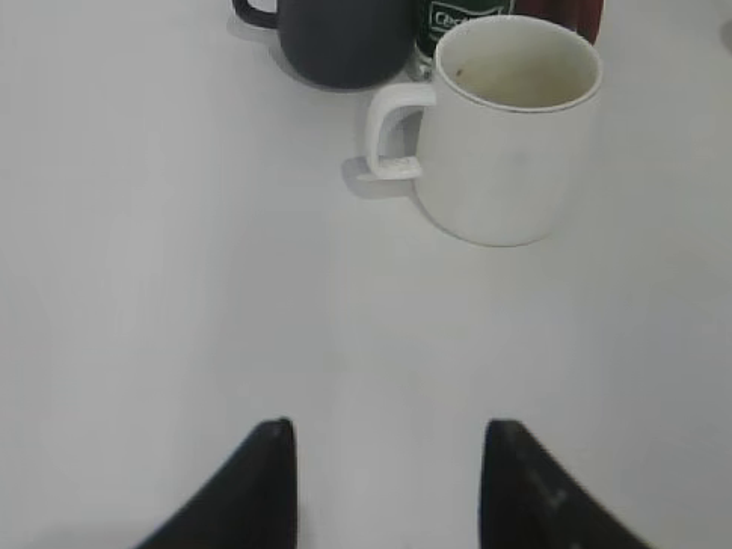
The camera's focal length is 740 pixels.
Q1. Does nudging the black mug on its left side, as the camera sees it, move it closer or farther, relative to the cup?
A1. Closer.

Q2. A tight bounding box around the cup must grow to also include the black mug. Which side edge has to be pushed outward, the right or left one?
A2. Left.

